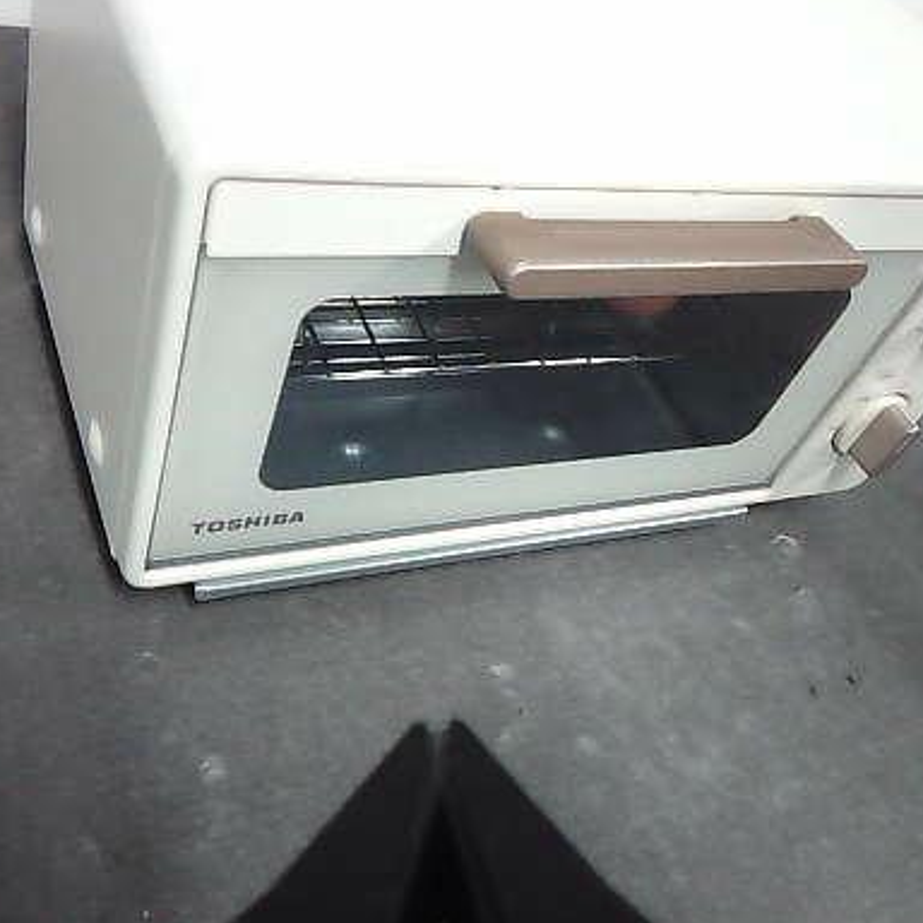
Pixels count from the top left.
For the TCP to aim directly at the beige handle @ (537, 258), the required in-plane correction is 0.025 m right and 0.026 m up.
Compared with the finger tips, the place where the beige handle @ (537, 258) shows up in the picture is higher.
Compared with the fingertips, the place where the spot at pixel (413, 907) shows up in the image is lower.
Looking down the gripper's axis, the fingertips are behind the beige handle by 0.195 m.
